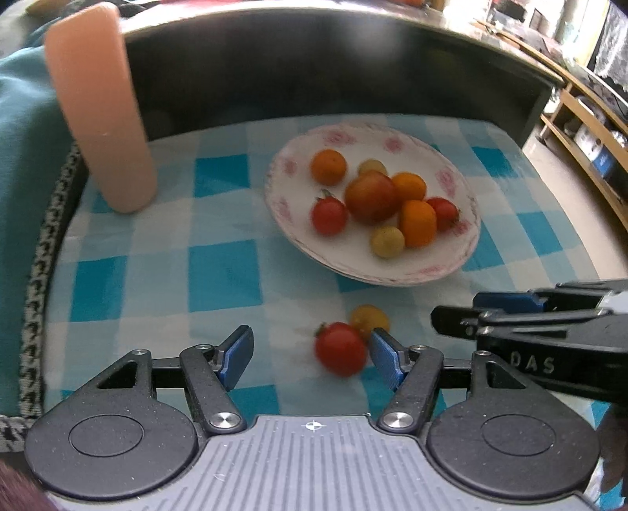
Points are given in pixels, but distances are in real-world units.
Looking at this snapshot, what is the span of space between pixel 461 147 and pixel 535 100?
20.4 centimetres

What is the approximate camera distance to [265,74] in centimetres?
25.7

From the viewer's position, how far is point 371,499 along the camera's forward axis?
0.121 feet

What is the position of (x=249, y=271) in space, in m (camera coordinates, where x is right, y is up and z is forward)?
(-0.048, -0.004, 0.218)

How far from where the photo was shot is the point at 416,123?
33.0 centimetres

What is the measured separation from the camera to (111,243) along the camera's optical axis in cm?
21.7

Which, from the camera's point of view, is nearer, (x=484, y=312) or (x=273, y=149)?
(x=484, y=312)

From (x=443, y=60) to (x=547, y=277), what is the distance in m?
0.272

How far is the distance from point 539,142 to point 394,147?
4.251 feet

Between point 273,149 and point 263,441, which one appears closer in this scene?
point 263,441

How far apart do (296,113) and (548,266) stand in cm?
33.5

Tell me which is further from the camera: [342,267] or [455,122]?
[455,122]

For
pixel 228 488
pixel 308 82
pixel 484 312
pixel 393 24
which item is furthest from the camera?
pixel 308 82

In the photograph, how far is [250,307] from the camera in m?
0.204

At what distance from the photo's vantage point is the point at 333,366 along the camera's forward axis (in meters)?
0.173

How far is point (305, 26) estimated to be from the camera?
21.2 cm

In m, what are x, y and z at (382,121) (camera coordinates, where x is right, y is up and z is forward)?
(0.085, 0.179, 0.324)

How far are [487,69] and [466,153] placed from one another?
0.421 feet

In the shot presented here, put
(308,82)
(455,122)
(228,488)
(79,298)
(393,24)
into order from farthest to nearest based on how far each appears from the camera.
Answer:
1. (455,122)
2. (308,82)
3. (393,24)
4. (79,298)
5. (228,488)

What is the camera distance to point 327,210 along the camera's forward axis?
0.215m

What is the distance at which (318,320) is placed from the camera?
20.3cm

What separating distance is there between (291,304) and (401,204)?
0.394ft

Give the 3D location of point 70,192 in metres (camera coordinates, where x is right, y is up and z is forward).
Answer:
(-0.251, 0.076, 0.219)
